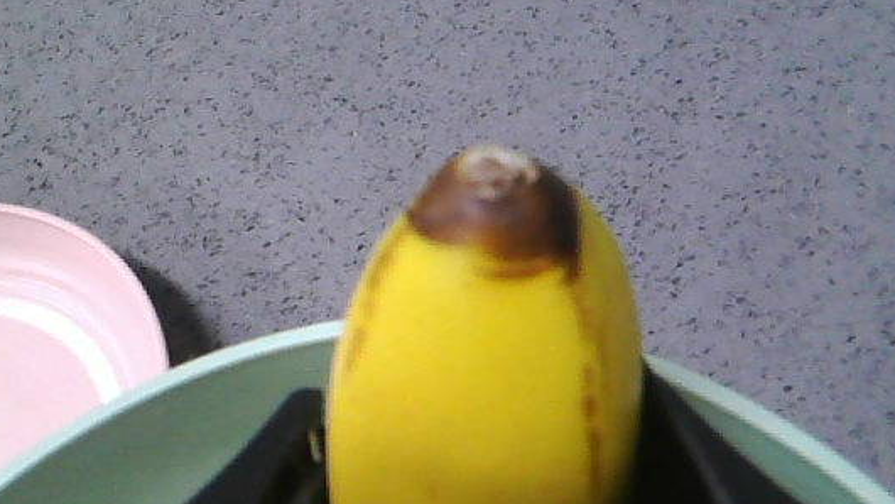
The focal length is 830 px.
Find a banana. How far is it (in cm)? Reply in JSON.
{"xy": [485, 391], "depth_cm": 7.9}
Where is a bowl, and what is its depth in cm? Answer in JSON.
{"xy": [113, 476], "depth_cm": 15.1}
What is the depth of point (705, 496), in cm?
8.2
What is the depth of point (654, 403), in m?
0.10
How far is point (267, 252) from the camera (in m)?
0.29
